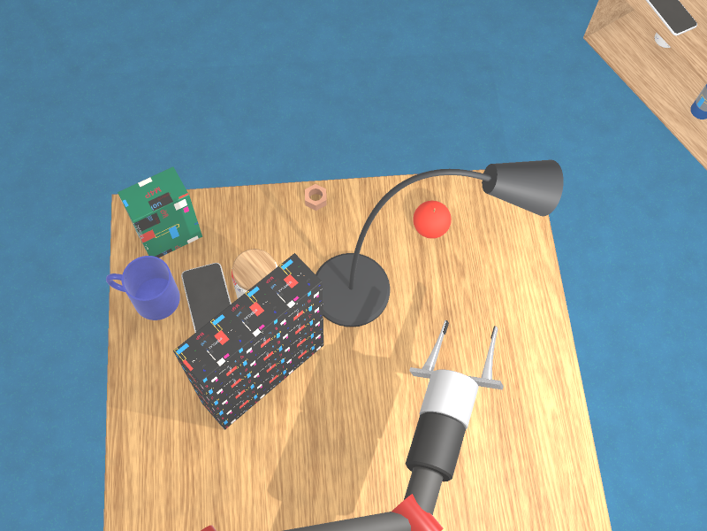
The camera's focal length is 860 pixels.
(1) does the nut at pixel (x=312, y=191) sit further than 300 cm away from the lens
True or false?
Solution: false
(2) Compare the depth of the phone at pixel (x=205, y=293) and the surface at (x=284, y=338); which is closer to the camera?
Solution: The surface at (x=284, y=338) sits closer.
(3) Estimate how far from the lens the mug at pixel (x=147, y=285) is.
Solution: It's about 149 cm away.
